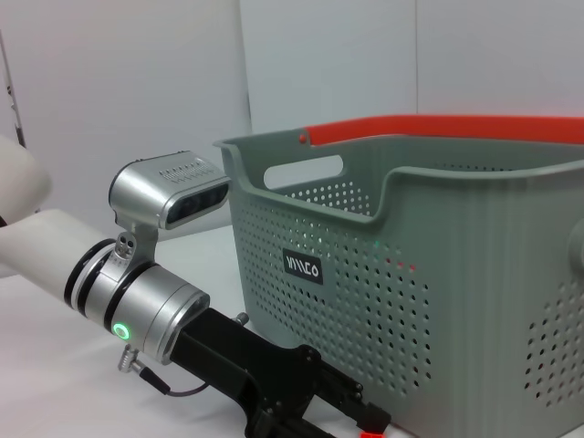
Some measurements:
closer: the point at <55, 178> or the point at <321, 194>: The point at <321, 194>.
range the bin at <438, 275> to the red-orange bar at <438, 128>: 332 millimetres.
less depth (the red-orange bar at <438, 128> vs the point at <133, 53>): The red-orange bar at <438, 128>.
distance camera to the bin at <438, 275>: 335 millimetres.
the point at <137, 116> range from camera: 898 millimetres.
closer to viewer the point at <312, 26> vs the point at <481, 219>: The point at <481, 219>.
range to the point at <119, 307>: 394 millimetres.
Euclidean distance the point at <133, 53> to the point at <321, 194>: 424 millimetres.
